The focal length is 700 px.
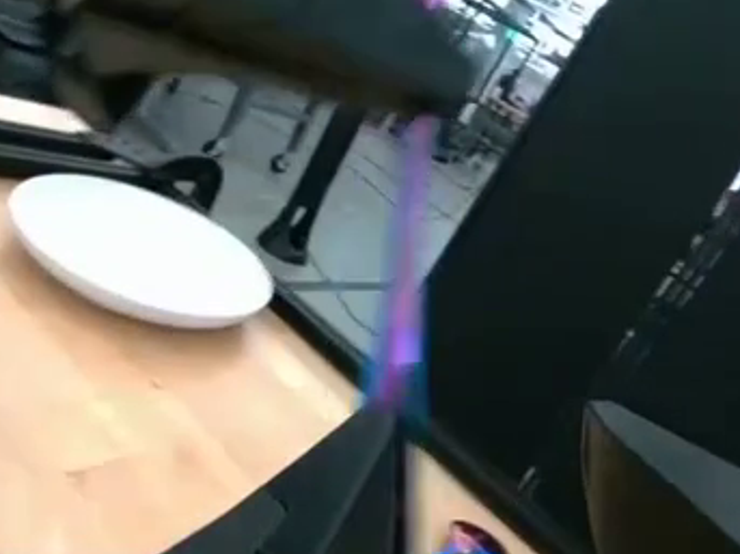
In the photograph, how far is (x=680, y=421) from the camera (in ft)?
4.384

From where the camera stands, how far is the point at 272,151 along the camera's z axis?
14.231ft

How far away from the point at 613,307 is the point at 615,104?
1.339ft

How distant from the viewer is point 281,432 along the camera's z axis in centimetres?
45.0

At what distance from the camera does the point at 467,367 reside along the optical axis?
154.8cm

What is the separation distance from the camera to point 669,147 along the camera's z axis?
1.333 m

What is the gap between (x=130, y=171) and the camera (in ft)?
2.179

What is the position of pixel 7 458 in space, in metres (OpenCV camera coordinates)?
(-0.167, 0.084, 0.329)

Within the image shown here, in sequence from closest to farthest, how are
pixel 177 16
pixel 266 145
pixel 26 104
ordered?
pixel 177 16
pixel 26 104
pixel 266 145

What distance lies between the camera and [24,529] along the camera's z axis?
0.300 meters

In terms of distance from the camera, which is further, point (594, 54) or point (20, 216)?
point (594, 54)

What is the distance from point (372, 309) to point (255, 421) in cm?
260.0

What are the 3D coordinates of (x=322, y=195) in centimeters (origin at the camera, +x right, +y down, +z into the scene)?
(-20.0, -35.4, 308.8)

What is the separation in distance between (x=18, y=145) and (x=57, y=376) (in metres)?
0.300

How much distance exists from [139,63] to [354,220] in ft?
13.085

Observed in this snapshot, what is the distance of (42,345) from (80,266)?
3.89 inches

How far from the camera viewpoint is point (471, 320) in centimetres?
154.5

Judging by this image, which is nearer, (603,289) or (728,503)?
(728,503)

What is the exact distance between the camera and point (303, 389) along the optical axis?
0.512 meters

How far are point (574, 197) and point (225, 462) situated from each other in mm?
1183

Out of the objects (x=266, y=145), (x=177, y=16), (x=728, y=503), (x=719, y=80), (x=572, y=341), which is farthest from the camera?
(x=266, y=145)

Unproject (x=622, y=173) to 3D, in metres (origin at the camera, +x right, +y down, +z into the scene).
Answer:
(0.510, -0.208, 1.381)

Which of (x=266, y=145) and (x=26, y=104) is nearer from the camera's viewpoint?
(x=26, y=104)
